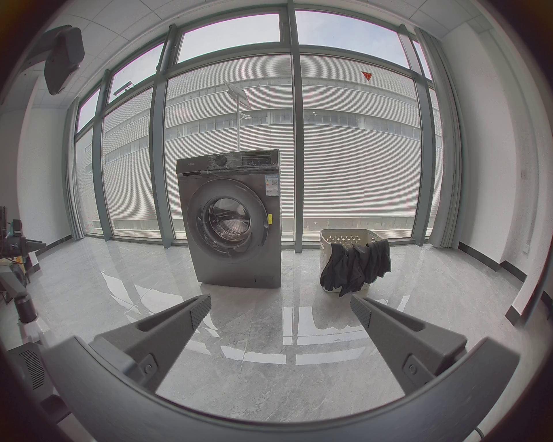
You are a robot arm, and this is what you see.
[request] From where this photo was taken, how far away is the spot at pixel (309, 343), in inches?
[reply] Around 21.5 in.
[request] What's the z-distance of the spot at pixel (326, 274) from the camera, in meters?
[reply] The spot at pixel (326, 274) sits about 0.757 m away.
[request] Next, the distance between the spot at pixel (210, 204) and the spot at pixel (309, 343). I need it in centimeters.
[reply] That's roughly 85.6 cm.
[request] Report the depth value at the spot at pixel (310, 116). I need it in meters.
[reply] About 1.181 m.
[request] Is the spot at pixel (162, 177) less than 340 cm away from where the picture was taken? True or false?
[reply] True
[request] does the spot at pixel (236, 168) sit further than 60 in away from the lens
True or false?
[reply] False
